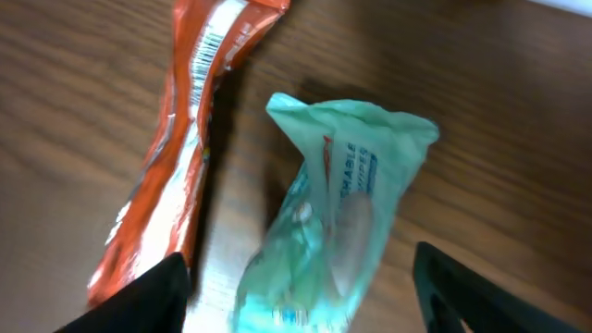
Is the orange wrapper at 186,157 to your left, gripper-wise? Yes
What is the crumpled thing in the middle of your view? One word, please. Wrapper
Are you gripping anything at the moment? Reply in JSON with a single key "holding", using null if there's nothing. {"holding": null}
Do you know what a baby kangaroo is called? A joey
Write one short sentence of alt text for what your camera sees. Two crumpled wrappers, one teal and one orange-red, lie on a brown surface in front of dark gripper fingers.
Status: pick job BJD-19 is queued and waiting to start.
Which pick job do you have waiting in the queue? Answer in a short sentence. Pick job BJD-19 is waiting in the queue.
